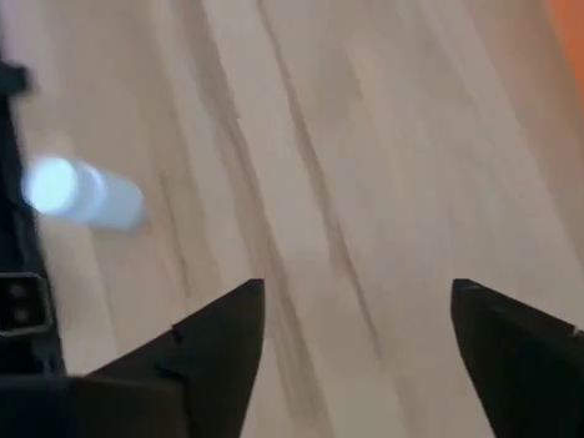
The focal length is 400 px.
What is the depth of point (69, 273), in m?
0.306
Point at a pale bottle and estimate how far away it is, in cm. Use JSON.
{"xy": [80, 191], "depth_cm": 25.0}
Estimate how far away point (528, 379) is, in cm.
7.2
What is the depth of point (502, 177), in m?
0.269
